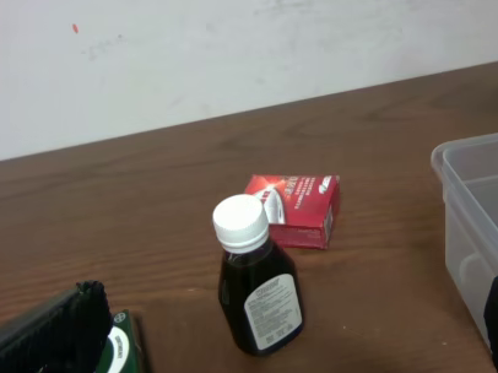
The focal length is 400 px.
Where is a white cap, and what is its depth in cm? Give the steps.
Position in the image: (239, 214)
Opposite edges: (231, 196), (250, 251)
Apparent size = √((250 − 231)² + (251 − 196)²) = 58 px
Real size ≈ 3.3 cm
Depth = focal length × real size ÷ apparent size = 400 × 3.3 ÷ 58 = 22.8 cm
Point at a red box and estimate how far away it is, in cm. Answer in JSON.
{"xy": [299, 198], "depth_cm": 35.0}
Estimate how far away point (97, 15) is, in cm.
51.5
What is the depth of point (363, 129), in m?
0.509
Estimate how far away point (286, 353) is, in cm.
26.4
